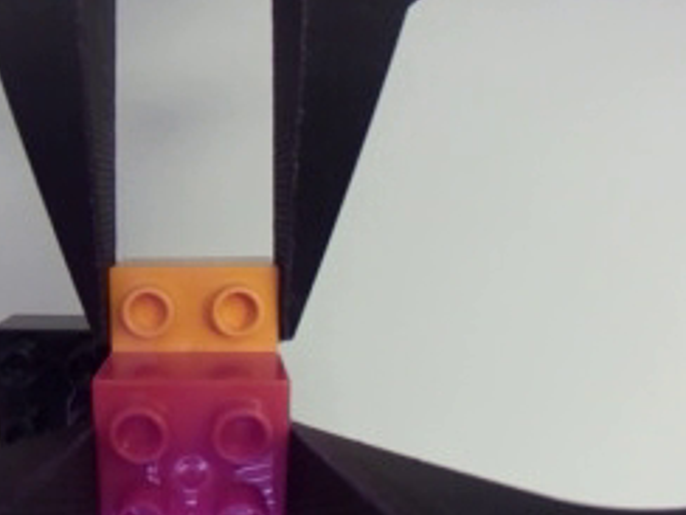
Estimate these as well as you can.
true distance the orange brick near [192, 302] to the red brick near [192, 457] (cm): 2.8
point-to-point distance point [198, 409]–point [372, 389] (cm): 18.5
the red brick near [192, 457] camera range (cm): 9.4
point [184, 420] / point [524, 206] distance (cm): 28.8
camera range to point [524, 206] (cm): 34.8
